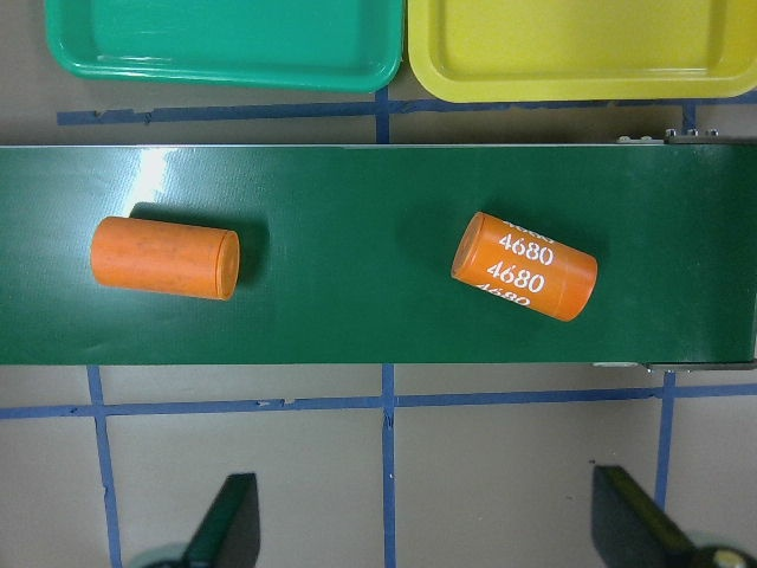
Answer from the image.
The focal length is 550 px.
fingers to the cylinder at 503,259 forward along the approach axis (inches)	7.3
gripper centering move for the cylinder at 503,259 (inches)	right by 2.5 and up by 2.1
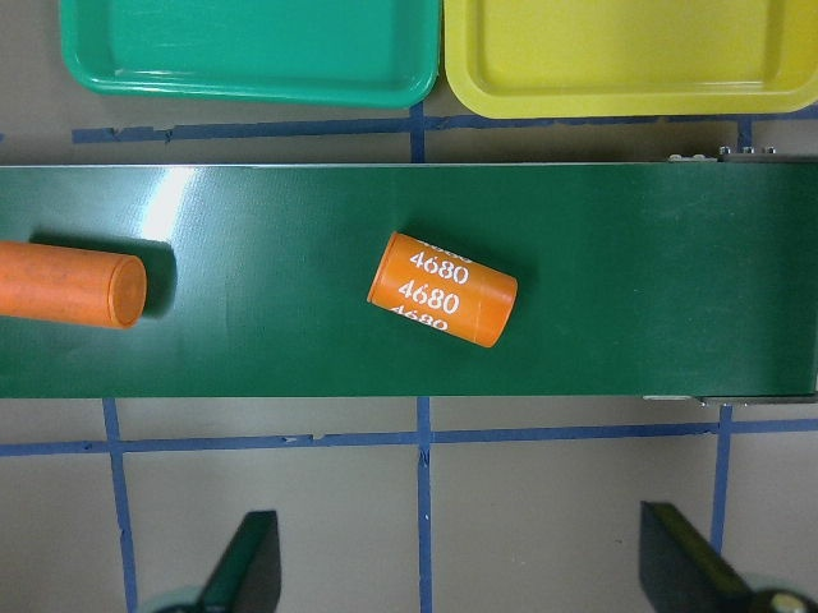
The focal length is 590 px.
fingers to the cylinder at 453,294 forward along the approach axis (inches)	7.7
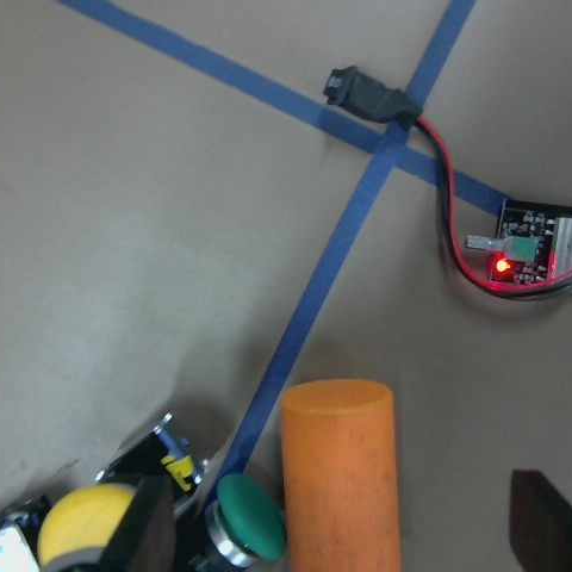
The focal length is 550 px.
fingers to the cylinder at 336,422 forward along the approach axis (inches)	1.8
